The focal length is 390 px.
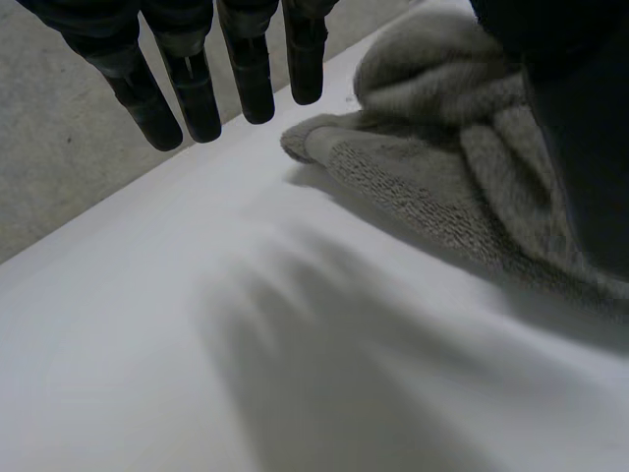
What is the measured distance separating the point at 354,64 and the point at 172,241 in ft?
1.510

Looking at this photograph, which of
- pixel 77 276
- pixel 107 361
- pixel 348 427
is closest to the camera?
pixel 348 427

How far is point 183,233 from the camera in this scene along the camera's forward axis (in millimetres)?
421

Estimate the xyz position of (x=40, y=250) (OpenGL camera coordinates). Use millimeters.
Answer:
(-393, -16, -547)

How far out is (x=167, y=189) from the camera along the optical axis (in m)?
0.542

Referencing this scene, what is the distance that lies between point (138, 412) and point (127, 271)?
0.598 feet

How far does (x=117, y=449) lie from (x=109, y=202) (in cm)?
44.9

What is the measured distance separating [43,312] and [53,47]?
0.382 meters

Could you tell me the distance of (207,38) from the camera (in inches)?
24.79

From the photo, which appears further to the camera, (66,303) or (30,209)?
(30,209)

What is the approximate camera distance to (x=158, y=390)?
25.8 cm

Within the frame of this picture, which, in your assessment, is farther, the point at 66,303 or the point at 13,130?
the point at 13,130

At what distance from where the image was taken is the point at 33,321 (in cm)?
38.0

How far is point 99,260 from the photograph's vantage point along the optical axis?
1.446 feet

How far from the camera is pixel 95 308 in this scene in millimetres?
359

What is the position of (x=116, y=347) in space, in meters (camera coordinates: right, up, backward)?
(-0.159, -0.087, -0.306)

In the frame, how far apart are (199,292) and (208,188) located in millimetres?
198

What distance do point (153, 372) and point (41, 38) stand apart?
1.693ft

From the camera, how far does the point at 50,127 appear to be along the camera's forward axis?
0.558 metres

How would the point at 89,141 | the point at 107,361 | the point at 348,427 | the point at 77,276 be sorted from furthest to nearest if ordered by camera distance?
1. the point at 89,141
2. the point at 77,276
3. the point at 107,361
4. the point at 348,427

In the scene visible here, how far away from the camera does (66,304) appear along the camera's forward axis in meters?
0.385

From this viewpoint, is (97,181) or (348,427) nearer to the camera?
(348,427)

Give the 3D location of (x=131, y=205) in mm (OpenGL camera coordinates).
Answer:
(-262, 49, -547)
